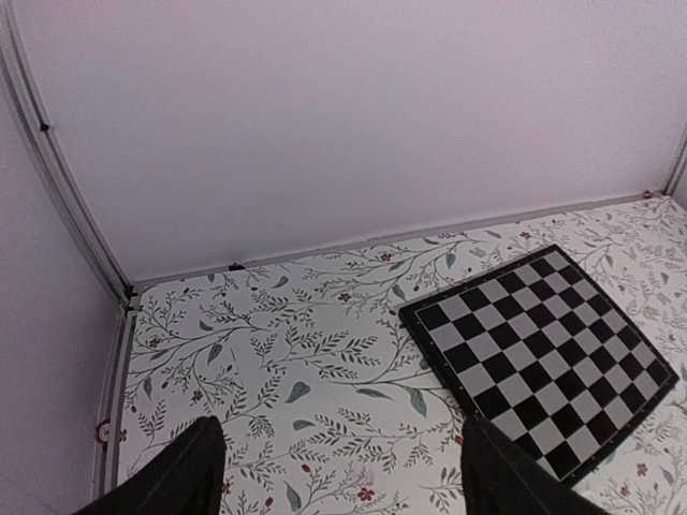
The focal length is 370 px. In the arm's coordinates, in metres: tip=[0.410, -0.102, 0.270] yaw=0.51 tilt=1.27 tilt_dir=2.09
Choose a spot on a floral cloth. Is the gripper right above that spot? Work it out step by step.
Floral cloth: at (294, 349)
Where the gripper would land: below the image
Error right in the image: about -0.067 m
Error up in the image: about 0.197 m
Image right, in the arm's axes = (cos(yaw), sin(yaw)) = (cos(0.51), sin(0.51)) = (0.873, 0.488)
Image up, in the arm's axes = (-sin(yaw), cos(yaw)) = (-0.488, 0.873)
Move = error right * image right + error up * image up = -0.067 * (0.873, 0.488) + 0.197 * (-0.488, 0.873) = (-0.155, 0.139) m
New position = tip + move = (0.410, -0.102) + (-0.155, 0.139) = (0.255, 0.037) m
Distance to move = sqrt((-0.155)^2 + 0.139^2) = 0.208 m
Lined up (within 0.02 m)? 0.208 >= 0.02, so no
